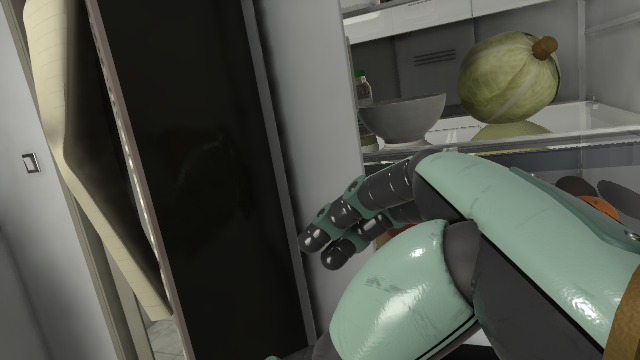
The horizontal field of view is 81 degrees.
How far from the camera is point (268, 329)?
22.4cm

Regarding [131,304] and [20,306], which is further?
[20,306]

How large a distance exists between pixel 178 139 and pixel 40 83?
7.4 centimetres

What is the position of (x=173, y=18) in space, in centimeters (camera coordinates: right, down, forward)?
(-7.0, -7.8, 18.1)

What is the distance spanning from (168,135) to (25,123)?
1843 mm

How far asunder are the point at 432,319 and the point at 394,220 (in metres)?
0.088

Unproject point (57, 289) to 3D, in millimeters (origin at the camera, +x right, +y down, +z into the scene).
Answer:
(-1279, 533, 1835)

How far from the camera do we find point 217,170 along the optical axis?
0.199m

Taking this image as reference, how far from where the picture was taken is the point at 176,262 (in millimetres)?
195

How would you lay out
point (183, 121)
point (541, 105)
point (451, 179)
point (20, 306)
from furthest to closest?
point (20, 306), point (541, 105), point (183, 121), point (451, 179)

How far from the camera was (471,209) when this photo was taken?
7.9cm

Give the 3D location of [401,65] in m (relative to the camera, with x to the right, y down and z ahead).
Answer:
(0.190, -0.267, 0.879)

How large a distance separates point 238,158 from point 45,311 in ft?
7.544

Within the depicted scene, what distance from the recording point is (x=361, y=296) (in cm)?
8.1

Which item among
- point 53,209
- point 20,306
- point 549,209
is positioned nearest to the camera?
point 549,209

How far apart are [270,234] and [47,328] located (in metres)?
2.353

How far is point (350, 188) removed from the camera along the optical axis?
0.154m

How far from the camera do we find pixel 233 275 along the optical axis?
21.0 centimetres

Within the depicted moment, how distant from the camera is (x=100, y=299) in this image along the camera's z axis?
1702mm

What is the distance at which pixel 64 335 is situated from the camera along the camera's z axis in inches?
75.65

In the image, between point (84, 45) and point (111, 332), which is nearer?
point (84, 45)

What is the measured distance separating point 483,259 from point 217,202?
0.157m
